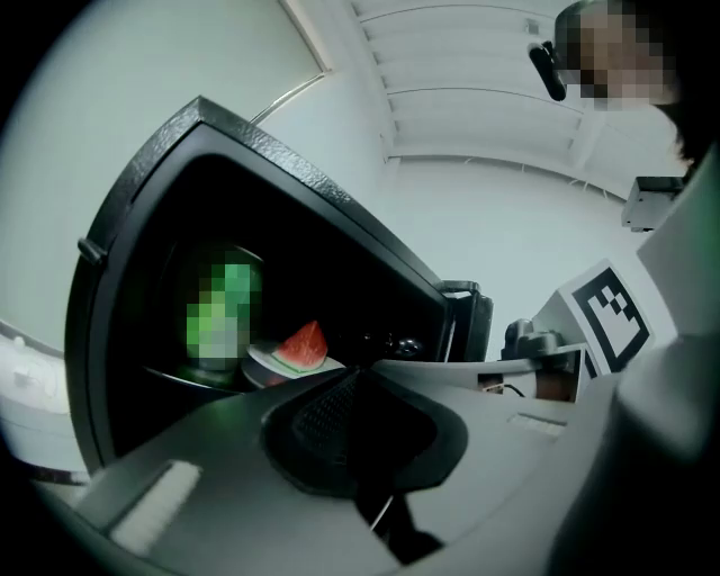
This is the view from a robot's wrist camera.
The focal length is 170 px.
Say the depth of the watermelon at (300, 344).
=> Around 0.200m.
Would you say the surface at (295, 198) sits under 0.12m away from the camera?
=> yes
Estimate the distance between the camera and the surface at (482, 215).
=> The surface at (482, 215) sits about 1.098m away.
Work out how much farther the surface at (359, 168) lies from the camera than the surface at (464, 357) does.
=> It's 0.928m deeper.
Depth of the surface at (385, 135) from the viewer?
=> Looks like 1.370m.
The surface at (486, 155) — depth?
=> Estimated at 1.167m.
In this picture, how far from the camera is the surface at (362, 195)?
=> Maybe 1.242m.
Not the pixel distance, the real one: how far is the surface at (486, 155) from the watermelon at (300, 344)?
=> Somewhere around 2.080m.
